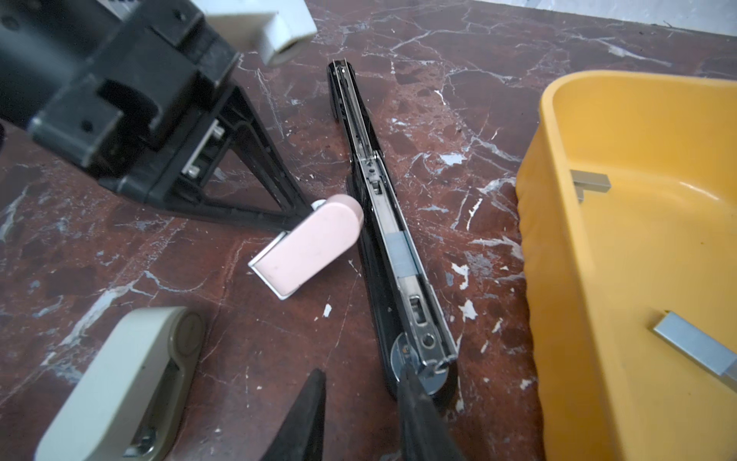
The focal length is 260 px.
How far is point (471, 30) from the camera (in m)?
0.363
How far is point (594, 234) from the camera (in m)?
0.173
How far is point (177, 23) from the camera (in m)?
0.089
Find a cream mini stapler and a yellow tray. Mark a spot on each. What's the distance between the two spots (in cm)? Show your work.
Cream mini stapler: at (116, 420), depth ≈ 9.6 cm
Yellow tray: at (630, 255), depth ≈ 16.4 cm
Gap across the image ≈ 26.7 cm
Depth gap = 16.4 - 9.6 = 6.8 cm
Distance = √(gap across the image² + depth gap²) = √(26.7² + 6.8²) = 27.6 cm
